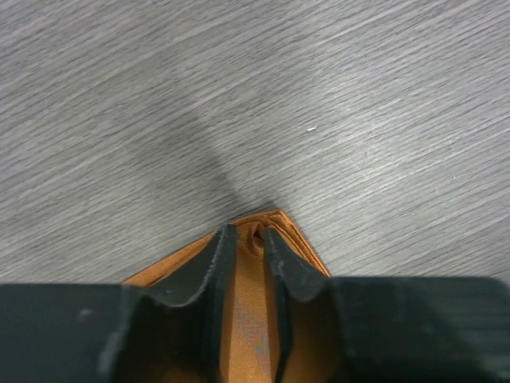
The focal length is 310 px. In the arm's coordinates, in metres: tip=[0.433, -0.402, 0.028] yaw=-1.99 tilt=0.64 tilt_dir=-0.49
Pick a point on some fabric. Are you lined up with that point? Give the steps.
Fabric: at (249, 363)
Where the gripper would land if lowered straight down: (248, 227)
Offset right in the image ≈ 0.000 m
Offset up in the image ≈ -0.086 m
Image right, in the arm's axes = (cos(yaw), sin(yaw)) = (cos(-1.99), sin(-1.99)) = (-0.407, -0.913)
Image up, in the arm's axes = (-sin(yaw), cos(yaw)) = (0.913, -0.407)
Move = offset right × image right + offset up × image up = 0.000 × (-0.407, -0.913) + (-0.086) × (0.913, -0.407) = (-0.079, 0.035) m
Target = tip + move = (0.433, -0.402) + (-0.079, 0.035) = (0.354, -0.367) m
Distance to move = √((-0.079)² + 0.035²) = 0.086 m
Lined up (within 0.02 m)? 0.086 ≥ 0.02, so no
